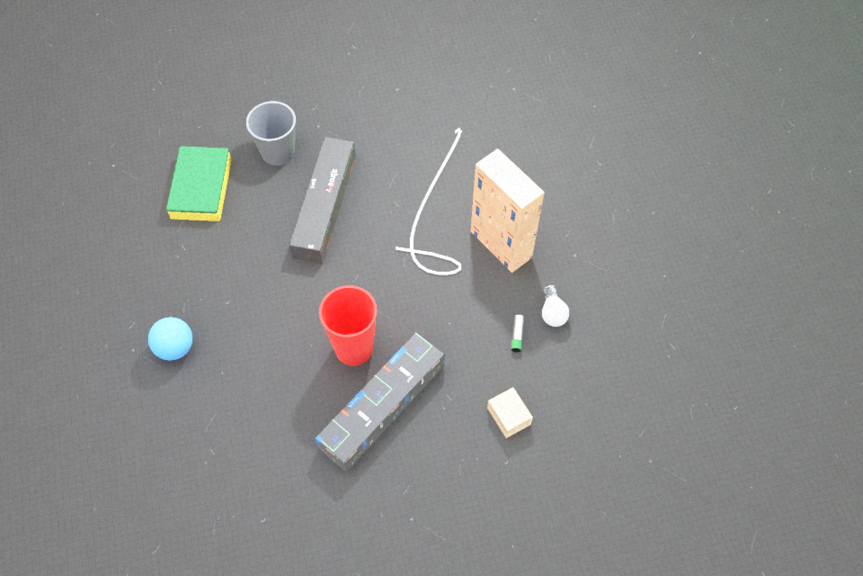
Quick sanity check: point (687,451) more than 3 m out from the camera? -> No.
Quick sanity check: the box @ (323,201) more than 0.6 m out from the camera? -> Yes.
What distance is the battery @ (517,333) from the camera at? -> It's 1.29 m away.
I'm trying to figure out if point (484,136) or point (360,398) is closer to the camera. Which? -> Point (360,398) is in front.
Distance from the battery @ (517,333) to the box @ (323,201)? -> Around 0.33 m.
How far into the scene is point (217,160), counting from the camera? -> That's 1.41 m.
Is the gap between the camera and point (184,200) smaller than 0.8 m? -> No.
